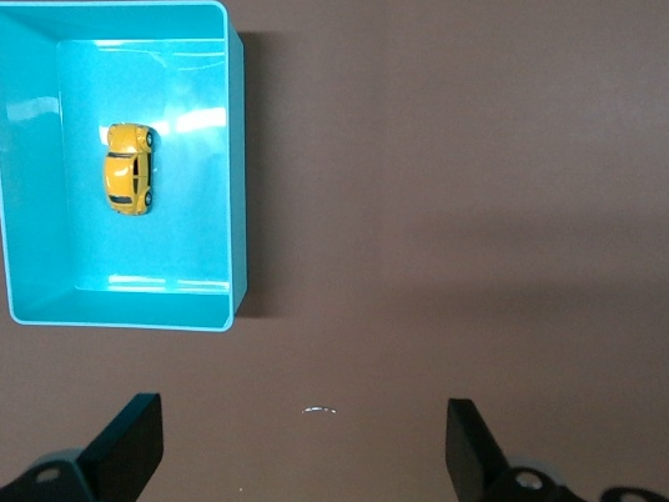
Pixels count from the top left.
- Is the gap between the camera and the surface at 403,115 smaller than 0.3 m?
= no
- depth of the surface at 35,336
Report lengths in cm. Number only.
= 62.0
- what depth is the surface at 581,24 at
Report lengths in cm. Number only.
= 51.6
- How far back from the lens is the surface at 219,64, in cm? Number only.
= 54.8
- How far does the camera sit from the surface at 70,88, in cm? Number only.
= 56.2
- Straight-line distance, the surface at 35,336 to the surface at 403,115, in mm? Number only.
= 538
